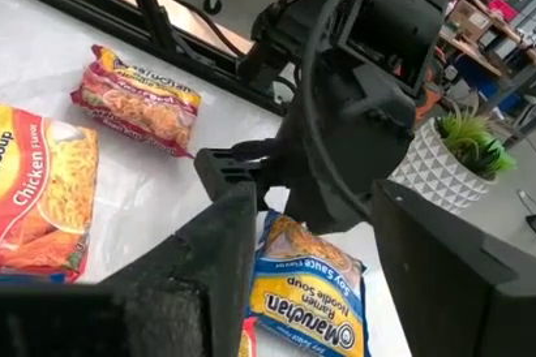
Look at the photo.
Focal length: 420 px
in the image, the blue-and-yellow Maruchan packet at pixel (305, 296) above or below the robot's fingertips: below
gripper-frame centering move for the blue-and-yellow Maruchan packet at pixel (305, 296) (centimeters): right: 1.6, then down: 18.9
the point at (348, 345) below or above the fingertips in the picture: below
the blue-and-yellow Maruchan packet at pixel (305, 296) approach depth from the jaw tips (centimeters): 17.0
